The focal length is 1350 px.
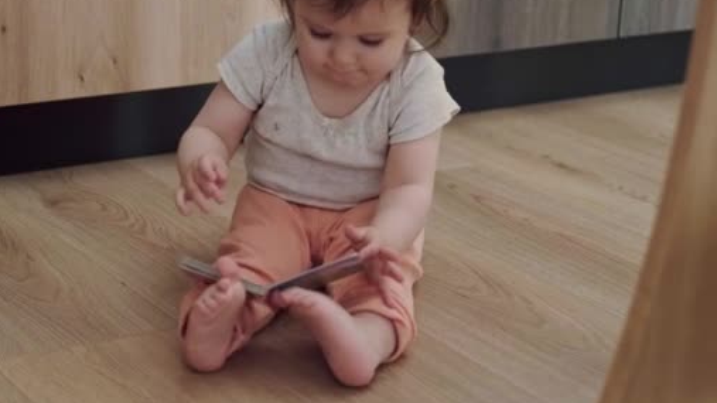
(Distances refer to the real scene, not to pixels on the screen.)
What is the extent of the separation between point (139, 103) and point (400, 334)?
74cm

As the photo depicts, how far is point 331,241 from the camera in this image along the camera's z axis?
4.81 feet

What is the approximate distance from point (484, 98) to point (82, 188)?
2.48 ft

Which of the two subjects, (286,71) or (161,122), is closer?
(286,71)

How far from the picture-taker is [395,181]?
143cm

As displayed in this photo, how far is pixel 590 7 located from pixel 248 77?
2.96ft

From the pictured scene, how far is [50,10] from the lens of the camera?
5.56 feet

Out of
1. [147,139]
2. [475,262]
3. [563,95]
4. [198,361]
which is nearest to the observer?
[198,361]

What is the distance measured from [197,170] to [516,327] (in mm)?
377

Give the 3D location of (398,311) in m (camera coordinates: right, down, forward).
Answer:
(0.04, 0.11, 1.34)

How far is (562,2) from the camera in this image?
2169 millimetres

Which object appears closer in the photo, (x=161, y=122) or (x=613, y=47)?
(x=161, y=122)

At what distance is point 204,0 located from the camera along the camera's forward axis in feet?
5.93

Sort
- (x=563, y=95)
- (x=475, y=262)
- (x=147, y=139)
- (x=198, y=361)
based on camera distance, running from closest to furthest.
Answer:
(x=198, y=361) → (x=475, y=262) → (x=147, y=139) → (x=563, y=95)

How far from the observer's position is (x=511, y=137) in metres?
2.12

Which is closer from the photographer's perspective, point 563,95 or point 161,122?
point 161,122

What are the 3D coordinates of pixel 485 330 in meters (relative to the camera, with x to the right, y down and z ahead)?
(0.13, 0.13, 1.42)

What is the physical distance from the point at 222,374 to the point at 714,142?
679 millimetres

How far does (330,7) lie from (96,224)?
515 millimetres

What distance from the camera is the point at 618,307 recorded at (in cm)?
149

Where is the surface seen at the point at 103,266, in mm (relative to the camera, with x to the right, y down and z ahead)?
(-290, 74, 1535)

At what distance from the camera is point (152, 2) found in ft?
5.82

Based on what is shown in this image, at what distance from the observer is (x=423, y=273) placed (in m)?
1.57
